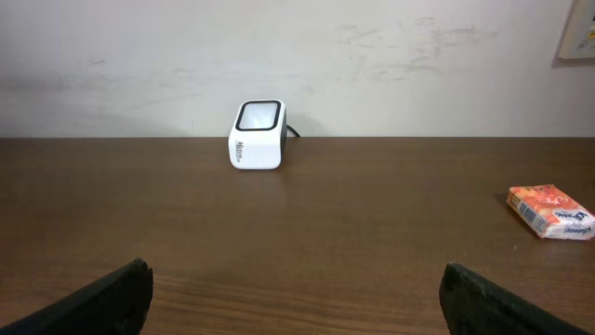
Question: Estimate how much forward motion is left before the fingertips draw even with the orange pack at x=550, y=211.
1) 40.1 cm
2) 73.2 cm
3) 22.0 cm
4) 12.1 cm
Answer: 3)

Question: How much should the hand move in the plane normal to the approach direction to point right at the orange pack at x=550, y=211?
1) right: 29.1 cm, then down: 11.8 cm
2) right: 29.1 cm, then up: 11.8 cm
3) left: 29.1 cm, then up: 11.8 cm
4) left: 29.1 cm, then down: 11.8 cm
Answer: 1)

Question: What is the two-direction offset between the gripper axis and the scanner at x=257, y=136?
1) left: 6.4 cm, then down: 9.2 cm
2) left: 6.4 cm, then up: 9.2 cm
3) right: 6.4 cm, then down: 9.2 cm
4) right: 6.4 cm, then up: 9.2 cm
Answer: 1)

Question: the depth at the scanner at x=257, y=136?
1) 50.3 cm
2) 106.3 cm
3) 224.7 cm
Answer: 1)

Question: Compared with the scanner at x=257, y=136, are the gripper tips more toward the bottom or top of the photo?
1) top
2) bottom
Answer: 2)

